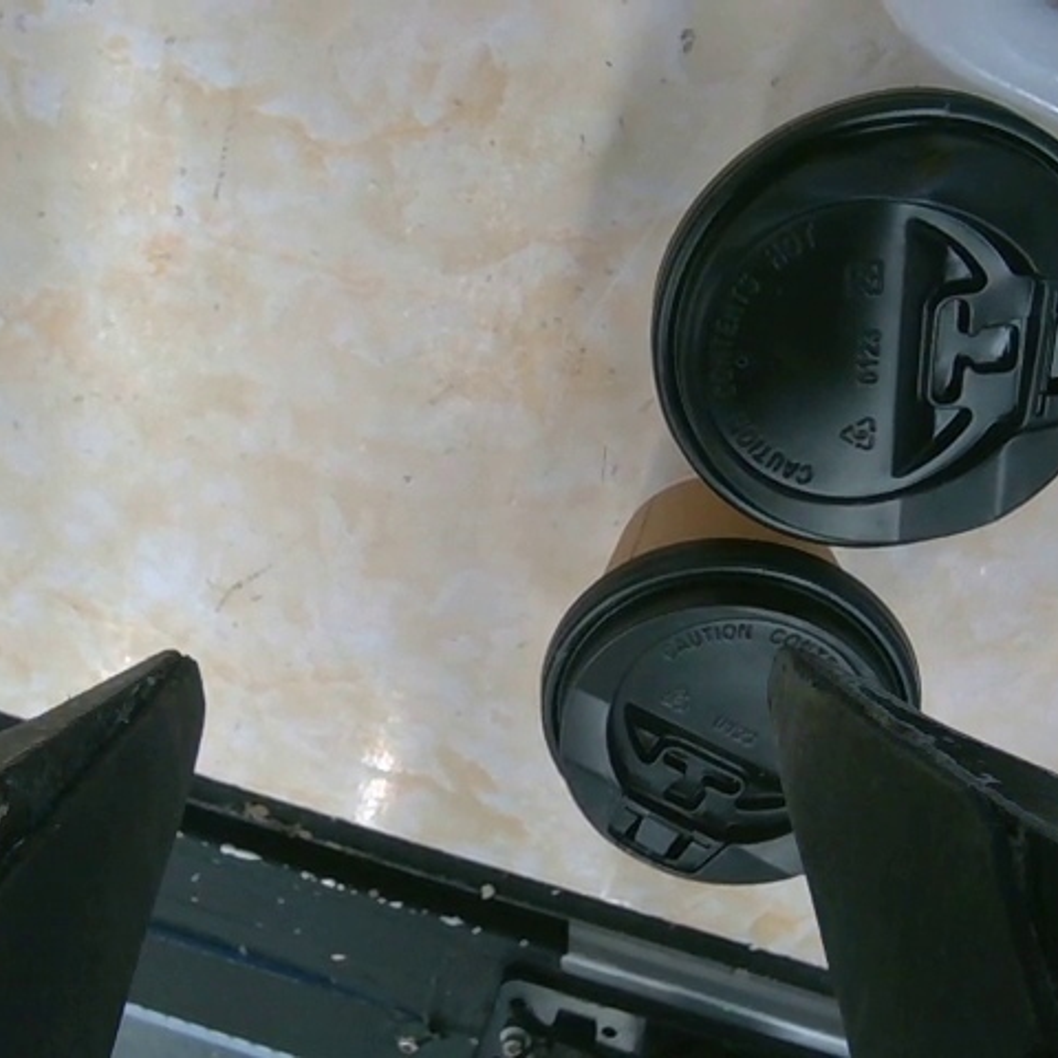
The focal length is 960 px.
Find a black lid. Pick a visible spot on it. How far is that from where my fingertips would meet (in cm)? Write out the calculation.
Where the fingertips would meet: at (484, 667), depth ≈ 14.9 cm
Black lid: at (895, 307), depth ≈ 17.6 cm
Ahead = object depth - fingertip depth = 17.6 - 14.9 = 2.7 cm
Right of the fingertips ≈ 7.5 cm
Down from the fingertips ≈ -6.3 cm
Straight-line distance = √(ahead² + right² + down²) = √(2.7² + 7.5² + (-6.3)²) = 10.2 cm
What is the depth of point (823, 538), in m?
0.201
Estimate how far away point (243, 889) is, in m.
0.413
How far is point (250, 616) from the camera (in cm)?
35.4
